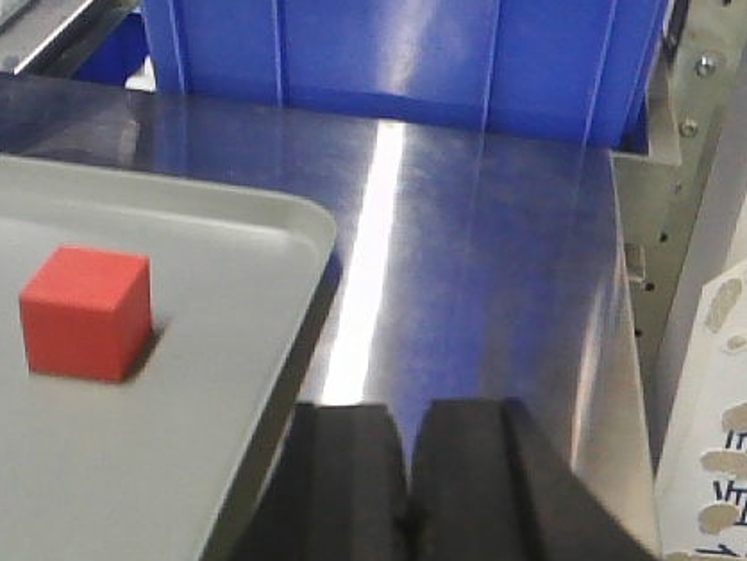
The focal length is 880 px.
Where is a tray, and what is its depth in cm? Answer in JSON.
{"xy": [24, 519], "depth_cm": 27.8}
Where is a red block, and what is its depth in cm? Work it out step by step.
Pixel: (88, 322)
Endpoints: (21, 305), (150, 321)
Size in pixels = sqrt((150 - 21)^2 + (321 - 305)^2) = 130 px
Physical size: about 4.7 cm
Distance = focal length * physical size / size in pixels = 880 * 4.7 / 130 = 31.8 cm
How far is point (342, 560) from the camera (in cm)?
8.3
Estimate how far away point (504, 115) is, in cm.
56.4
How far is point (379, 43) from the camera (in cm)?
55.0
